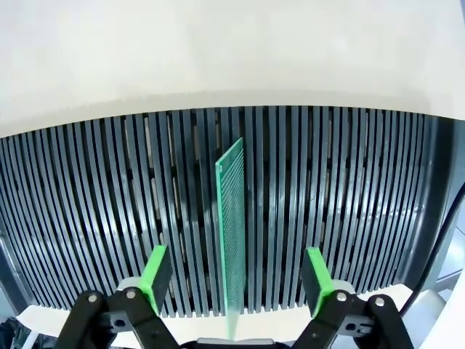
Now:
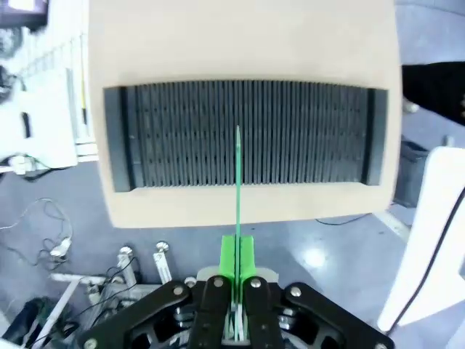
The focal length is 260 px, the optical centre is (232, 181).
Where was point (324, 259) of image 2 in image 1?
hidden
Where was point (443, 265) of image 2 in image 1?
out of view
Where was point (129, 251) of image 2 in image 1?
hidden
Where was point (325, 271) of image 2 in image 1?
hidden
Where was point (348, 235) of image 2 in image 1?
hidden
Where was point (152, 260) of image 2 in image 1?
hidden
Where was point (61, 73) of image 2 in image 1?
out of view
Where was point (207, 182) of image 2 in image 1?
hidden
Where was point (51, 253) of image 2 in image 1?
hidden
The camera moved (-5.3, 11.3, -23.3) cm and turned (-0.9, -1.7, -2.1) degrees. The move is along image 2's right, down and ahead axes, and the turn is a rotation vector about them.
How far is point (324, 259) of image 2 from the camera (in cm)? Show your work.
Match in image 1: hidden, so can't triangulate
Estimated depth ≈ 164.3 cm
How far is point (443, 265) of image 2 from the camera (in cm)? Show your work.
Match in image 1: out of view, so can't triangulate
Estimated depth ≈ 60.4 cm
